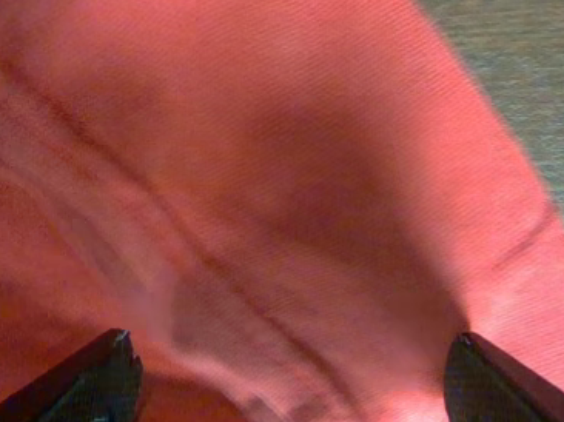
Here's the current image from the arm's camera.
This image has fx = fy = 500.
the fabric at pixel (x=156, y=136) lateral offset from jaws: Left by 3 centimetres
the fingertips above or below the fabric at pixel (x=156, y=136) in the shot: Below
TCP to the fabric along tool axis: 3 centimetres
